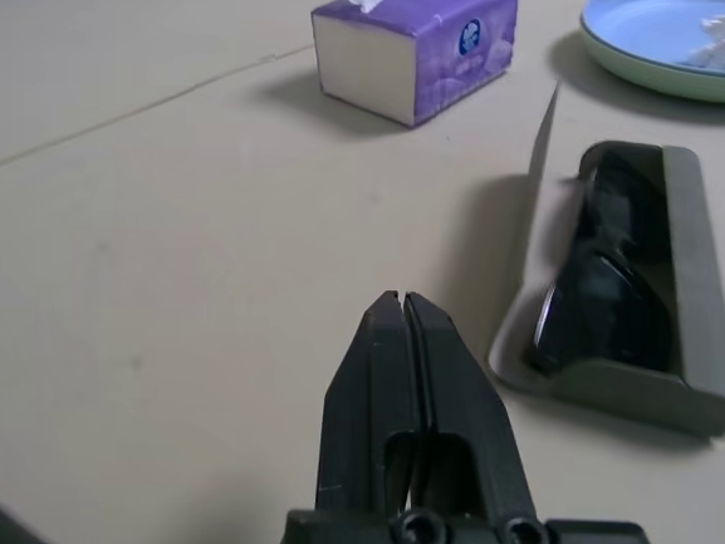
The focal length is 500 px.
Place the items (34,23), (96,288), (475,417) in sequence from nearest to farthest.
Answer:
(475,417)
(96,288)
(34,23)

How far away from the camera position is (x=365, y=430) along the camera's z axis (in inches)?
3.28

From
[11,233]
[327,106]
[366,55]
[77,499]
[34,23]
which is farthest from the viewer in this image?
[34,23]

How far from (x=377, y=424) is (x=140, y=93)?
0.408m

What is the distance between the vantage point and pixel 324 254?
0.260 meters

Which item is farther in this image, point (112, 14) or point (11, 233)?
point (112, 14)

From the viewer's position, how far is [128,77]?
42.6cm

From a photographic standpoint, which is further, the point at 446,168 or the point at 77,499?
the point at 446,168

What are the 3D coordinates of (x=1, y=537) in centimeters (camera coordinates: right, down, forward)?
(-12.7, 9.3, 16.9)

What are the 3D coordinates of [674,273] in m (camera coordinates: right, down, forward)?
(0.126, 0.001, 0.201)

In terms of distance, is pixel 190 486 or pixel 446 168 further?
pixel 446 168

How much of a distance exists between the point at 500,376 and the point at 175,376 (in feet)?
0.453

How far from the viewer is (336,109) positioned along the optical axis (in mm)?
365

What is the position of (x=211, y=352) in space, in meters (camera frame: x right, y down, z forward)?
(-0.068, 0.036, 0.220)

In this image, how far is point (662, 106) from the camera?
0.346 meters

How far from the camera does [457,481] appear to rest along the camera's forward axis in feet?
0.270

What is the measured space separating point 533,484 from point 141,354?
17.1 cm

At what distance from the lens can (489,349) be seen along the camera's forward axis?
21.3cm

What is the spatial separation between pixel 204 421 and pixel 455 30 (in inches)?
10.92

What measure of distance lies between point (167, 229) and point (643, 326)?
0.241m

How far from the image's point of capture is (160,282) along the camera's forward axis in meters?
0.252

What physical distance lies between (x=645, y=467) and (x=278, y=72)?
0.379 m

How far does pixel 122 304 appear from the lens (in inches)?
9.55
